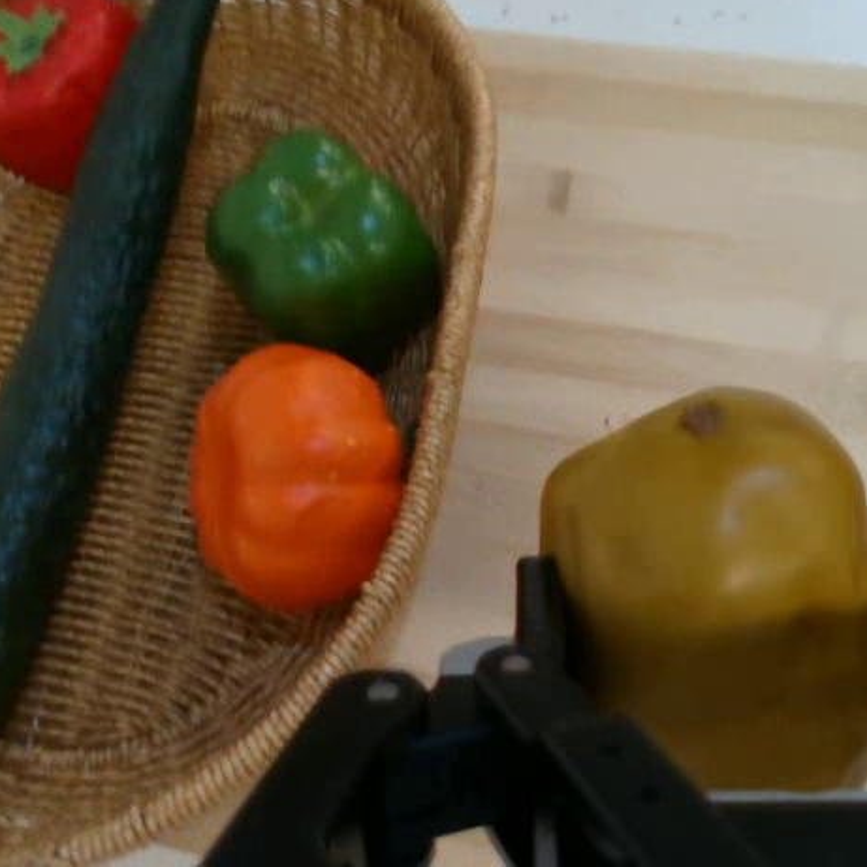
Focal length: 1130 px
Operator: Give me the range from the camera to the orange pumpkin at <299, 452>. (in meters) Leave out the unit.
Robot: 0.328
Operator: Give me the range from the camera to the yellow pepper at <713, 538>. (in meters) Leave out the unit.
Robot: 0.160
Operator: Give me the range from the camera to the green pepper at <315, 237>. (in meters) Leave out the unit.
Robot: 0.359
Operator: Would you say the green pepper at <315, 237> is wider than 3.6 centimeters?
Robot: Yes.
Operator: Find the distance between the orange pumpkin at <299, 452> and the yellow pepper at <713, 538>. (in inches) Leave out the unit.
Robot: 7.5
